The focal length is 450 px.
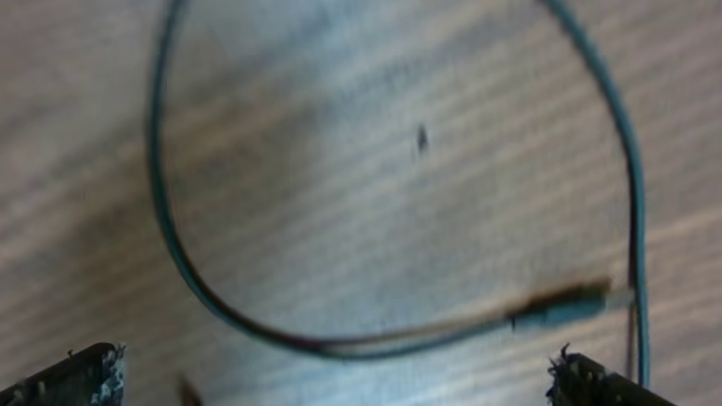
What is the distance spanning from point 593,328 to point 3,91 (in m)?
0.241

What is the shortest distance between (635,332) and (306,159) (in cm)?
16.5

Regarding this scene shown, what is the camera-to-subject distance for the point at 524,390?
196mm

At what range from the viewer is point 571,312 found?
192mm

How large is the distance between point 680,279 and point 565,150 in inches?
3.32

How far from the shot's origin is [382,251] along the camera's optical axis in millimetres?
171

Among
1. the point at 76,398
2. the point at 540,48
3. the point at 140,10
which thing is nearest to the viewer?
the point at 76,398

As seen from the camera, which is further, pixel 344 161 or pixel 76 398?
pixel 344 161

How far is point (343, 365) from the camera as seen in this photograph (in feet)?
0.585

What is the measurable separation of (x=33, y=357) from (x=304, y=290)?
10.2 centimetres

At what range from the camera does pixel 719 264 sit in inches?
7.90

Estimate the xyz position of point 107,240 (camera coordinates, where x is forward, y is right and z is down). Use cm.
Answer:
(15.2, -8.9, 1.3)

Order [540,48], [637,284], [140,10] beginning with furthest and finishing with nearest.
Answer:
[637,284], [540,48], [140,10]

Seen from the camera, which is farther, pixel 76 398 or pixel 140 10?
pixel 140 10

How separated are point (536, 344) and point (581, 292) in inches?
1.15

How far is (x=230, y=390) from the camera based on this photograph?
172 millimetres

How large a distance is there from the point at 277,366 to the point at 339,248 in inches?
2.12

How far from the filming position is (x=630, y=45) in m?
0.172

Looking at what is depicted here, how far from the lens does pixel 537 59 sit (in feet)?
0.547

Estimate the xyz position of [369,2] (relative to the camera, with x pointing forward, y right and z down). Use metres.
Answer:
(0.152, 0.003, -0.068)

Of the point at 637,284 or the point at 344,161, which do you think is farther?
the point at 637,284

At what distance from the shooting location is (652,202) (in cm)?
18.8

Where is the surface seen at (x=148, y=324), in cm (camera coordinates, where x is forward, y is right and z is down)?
(16.1, -7.9, 4.5)
